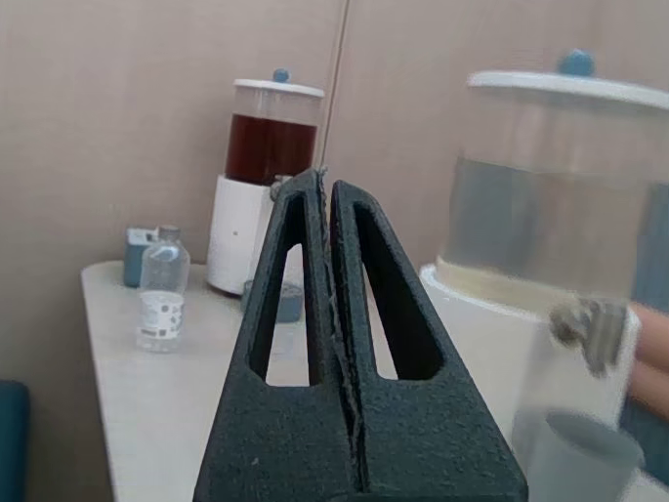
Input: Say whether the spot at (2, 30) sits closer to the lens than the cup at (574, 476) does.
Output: No.
